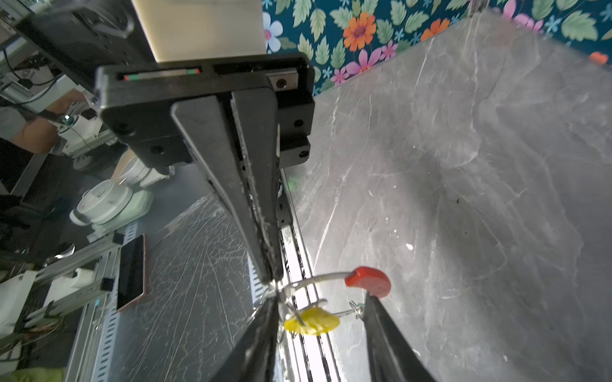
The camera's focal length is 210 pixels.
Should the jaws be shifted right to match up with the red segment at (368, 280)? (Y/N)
Y

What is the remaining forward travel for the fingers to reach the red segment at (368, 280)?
~0.9 in

